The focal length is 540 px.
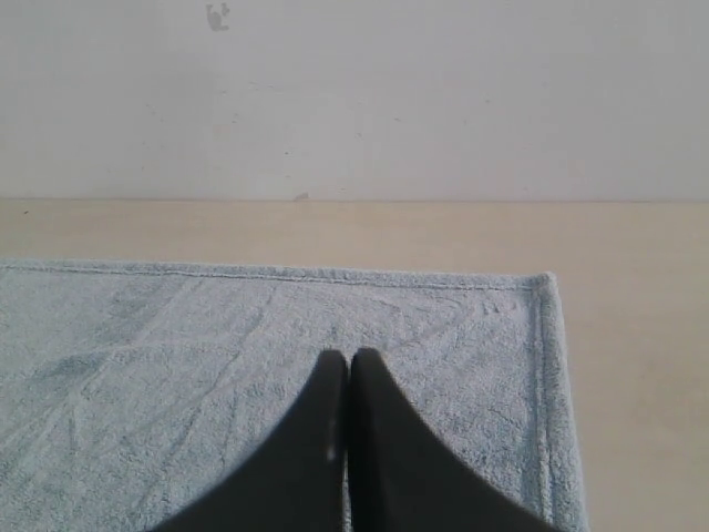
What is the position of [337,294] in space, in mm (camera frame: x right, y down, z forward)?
(-15, 48, 519)

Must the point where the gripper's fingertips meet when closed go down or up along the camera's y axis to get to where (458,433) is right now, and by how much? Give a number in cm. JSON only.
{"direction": "down", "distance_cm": 9.2}

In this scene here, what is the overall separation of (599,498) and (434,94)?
0.452 m

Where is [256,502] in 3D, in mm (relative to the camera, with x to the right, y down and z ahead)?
(-11, 30, 63)

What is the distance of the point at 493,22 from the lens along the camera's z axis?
0.581 metres

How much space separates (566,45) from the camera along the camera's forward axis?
576 millimetres

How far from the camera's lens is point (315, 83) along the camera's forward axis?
0.656 m

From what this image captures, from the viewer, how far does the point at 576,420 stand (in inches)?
14.25

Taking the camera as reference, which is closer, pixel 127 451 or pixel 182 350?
pixel 127 451

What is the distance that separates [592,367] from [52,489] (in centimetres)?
37.5

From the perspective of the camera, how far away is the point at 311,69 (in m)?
0.648

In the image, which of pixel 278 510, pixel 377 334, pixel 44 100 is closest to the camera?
pixel 278 510

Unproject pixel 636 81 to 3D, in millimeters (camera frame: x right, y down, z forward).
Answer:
(298, -171, 579)

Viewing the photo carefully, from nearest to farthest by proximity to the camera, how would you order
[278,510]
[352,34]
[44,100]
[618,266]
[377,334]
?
[278,510], [377,334], [618,266], [352,34], [44,100]

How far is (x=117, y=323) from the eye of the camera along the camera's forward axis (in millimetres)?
508

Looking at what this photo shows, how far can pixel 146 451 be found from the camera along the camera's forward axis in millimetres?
368

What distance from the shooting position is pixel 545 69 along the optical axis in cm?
59.3

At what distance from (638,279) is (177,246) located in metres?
0.486

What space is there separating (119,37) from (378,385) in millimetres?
709

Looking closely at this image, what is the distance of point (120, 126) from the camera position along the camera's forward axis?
2.435 feet

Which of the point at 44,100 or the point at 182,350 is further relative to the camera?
the point at 44,100

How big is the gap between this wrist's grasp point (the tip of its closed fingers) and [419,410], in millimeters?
277

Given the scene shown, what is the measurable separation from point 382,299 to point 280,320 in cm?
9.5

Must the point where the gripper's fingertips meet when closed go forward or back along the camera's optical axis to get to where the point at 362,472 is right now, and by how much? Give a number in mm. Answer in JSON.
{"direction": "back", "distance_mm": 35}

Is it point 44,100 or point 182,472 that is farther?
point 44,100

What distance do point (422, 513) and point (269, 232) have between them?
0.606 meters

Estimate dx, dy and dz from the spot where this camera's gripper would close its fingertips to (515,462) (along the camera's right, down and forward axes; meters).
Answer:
(0.100, 0.102, 0.217)
